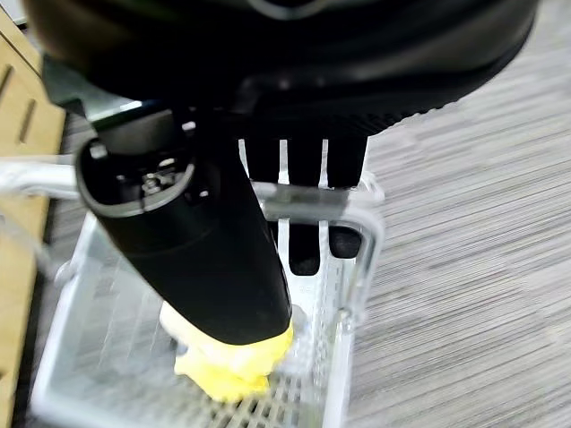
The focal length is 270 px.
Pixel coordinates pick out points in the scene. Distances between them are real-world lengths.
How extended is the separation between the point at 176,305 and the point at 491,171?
956 millimetres

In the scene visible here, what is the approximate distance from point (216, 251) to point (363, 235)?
79 millimetres

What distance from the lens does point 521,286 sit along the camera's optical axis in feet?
1.968

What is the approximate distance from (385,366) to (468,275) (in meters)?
0.290

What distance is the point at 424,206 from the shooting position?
745 mm

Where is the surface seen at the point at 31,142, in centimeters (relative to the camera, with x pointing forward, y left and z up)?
(82.9, 78.0, 21.9)

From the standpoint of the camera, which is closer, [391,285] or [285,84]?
[285,84]

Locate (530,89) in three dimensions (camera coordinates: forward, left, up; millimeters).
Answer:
(965, -864, 438)

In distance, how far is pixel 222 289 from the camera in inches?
2.77

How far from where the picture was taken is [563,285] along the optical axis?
59.0 centimetres

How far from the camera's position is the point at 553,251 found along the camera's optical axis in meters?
0.634

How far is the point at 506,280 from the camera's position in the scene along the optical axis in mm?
611

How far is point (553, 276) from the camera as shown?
0.603 m

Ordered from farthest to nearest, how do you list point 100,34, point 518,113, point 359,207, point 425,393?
point 518,113
point 425,393
point 359,207
point 100,34

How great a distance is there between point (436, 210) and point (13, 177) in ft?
2.652

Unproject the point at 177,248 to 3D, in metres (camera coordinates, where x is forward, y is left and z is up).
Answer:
(0.057, 0.023, -0.007)

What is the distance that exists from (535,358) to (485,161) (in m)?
0.534

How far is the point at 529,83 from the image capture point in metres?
0.984

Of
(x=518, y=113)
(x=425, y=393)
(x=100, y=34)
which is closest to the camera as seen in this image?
(x=100, y=34)

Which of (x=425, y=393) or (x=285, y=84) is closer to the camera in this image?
(x=285, y=84)

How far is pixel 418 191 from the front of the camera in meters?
0.777

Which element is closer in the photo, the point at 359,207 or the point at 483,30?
the point at 483,30
